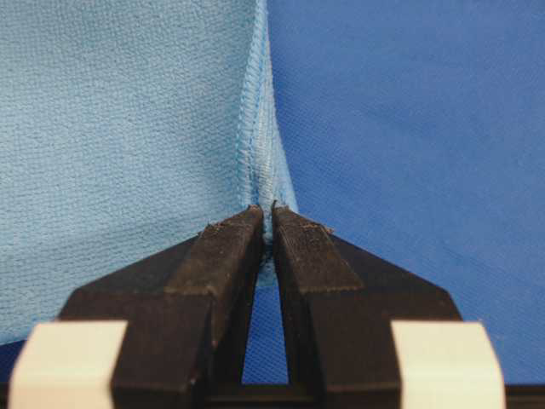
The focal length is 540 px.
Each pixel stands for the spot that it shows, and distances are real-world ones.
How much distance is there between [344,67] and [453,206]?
0.067m

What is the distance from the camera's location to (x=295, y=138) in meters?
0.204

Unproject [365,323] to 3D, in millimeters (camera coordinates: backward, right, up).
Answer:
(-85, 16, -19)

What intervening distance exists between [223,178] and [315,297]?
0.094m

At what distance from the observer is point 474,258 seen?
0.652 ft

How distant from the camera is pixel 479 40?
0.216 metres

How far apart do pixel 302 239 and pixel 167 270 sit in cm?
3.6

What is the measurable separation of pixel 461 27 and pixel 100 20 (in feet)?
0.458

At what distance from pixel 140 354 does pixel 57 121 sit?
5.26 inches

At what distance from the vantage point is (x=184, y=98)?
18.9cm

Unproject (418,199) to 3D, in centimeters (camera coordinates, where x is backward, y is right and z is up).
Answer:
(-20.2, 5.8, 0.0)

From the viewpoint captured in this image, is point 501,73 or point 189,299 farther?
point 501,73

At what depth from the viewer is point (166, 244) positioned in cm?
17.5

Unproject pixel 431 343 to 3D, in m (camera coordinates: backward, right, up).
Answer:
(-0.075, 0.023, -0.020)

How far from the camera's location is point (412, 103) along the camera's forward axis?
0.681 feet

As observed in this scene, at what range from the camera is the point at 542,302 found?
0.196 meters

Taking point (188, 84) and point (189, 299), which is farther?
point (188, 84)

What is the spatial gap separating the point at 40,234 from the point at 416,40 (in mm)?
156

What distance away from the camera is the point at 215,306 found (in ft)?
0.285

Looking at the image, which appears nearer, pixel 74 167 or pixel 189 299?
pixel 189 299

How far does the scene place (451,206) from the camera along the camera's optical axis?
0.202 meters
